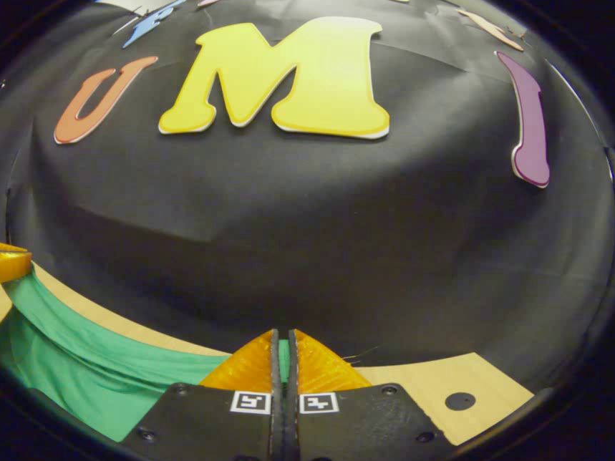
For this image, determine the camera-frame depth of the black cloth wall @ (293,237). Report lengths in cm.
26.5
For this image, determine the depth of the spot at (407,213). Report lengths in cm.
25.5
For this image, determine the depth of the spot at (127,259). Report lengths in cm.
28.1
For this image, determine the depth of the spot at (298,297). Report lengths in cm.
28.3
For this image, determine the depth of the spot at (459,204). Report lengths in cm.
24.7
